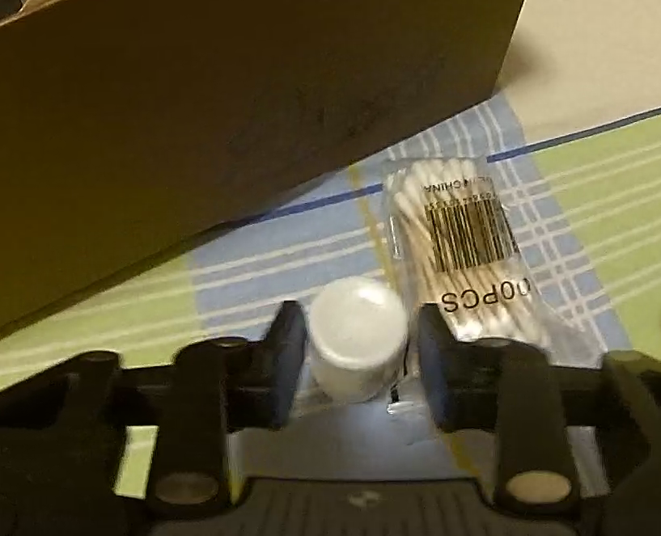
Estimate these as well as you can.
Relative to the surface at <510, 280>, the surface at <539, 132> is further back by 2.3 inches.
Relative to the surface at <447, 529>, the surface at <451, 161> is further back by 5.7 inches.
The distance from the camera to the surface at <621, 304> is 8.2 inches.
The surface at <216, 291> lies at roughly 8.4 inches from the camera.
